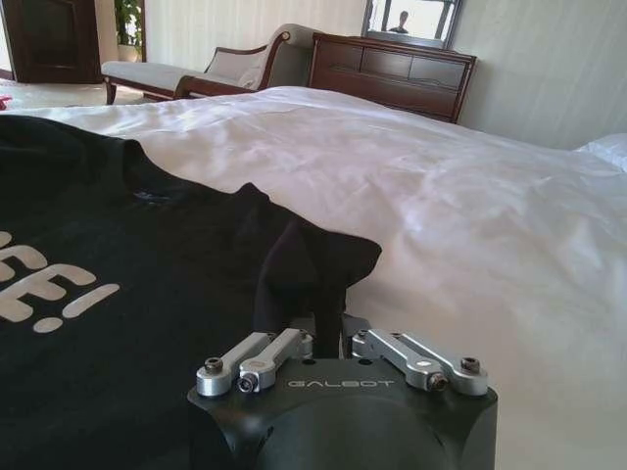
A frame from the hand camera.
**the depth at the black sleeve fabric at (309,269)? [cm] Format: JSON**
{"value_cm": 25.2}

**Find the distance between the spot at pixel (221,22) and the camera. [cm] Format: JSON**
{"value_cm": 354.4}

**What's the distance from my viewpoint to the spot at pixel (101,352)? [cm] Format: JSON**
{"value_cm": 21.0}

